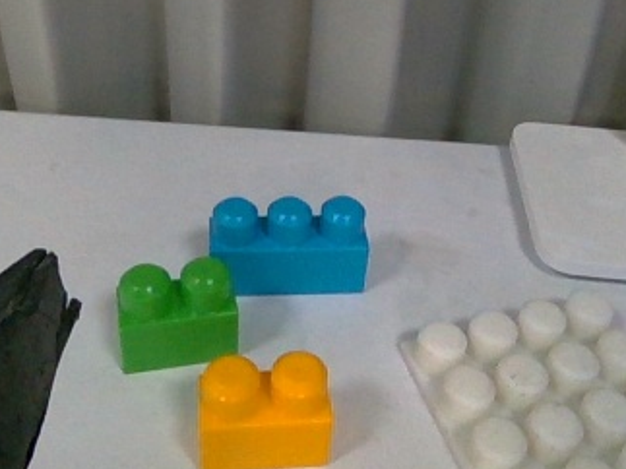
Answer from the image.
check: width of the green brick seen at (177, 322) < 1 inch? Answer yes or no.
No

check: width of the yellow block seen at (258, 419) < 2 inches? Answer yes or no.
No

